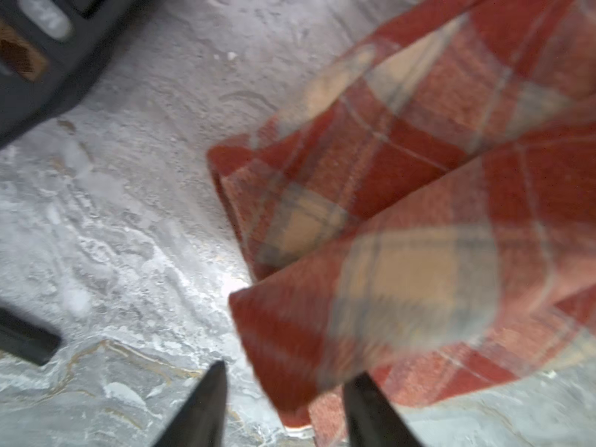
- Is the distance from the camera to the spot at pixel (x=48, y=74) smaller than the distance from the camera to the marker seen at (x=6, y=333)? Reply YES or NO.
- YES
- Need depth of the spot at pixel (x=150, y=301) from the camera. Roughly is fine. Don't use digits.
- Fifteen centimetres
- What depth does the camera see the spot at pixel (x=187, y=427) at? Roughly is fine. Don't use digits.
- Six centimetres
- From the camera, how far is the spot at pixel (x=61, y=38)? Roughly is fine. Don't use digits.
- Nine centimetres
